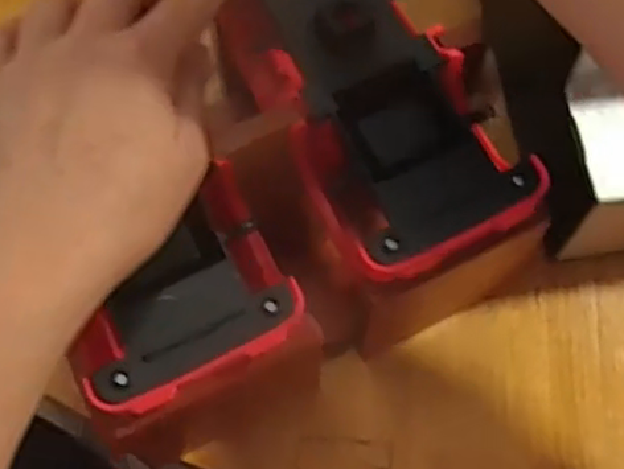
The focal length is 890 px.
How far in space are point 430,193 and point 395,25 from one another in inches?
2.85

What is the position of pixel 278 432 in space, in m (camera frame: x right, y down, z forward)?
(-0.015, 0.089, 0.406)

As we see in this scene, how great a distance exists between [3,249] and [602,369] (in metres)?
0.277

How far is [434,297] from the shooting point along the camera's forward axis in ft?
1.401

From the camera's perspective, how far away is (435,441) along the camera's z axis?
16.13 inches

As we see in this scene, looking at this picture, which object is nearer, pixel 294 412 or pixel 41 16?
pixel 41 16

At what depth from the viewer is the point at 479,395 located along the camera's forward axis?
41.7 cm

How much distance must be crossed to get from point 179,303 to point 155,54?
0.285 ft

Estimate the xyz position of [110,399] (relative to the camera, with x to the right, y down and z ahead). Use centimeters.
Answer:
(-6.7, 5.5, 30.7)

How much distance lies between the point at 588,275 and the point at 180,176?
0.222 metres

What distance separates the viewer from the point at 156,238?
30.7 cm

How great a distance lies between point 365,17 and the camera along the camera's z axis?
0.350m

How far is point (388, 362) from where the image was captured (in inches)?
16.53

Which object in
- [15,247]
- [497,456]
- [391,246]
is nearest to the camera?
[15,247]

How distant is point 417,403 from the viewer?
414mm

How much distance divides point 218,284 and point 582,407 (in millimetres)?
196

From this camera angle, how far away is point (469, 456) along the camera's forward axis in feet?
1.340

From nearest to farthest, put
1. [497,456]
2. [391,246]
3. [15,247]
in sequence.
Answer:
1. [15,247]
2. [391,246]
3. [497,456]

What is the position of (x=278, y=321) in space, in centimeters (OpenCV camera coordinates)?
(-1.2, 3.1, 31.9)

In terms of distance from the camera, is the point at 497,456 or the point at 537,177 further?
the point at 497,456

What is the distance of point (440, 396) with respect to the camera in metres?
0.416

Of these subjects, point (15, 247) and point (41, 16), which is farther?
point (41, 16)

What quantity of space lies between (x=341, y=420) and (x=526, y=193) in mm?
144
